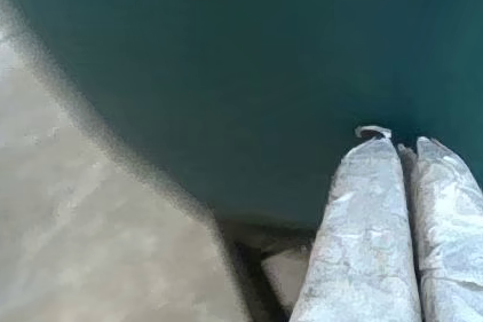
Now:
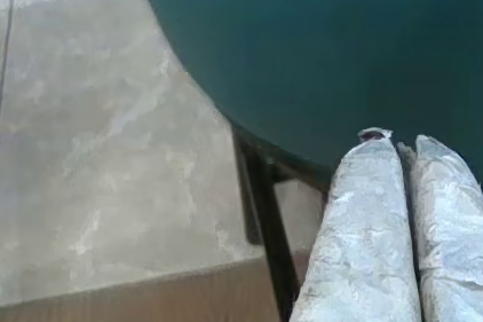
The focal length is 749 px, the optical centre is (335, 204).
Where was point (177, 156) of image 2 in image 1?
[136, 233]
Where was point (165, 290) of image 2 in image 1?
out of view
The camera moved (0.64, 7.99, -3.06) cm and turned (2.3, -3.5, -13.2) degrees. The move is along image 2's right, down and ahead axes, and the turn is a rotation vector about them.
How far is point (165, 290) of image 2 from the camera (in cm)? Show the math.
Same point in image 1: out of view, so can't triangulate
Depth by eye ≈ 82.2 cm
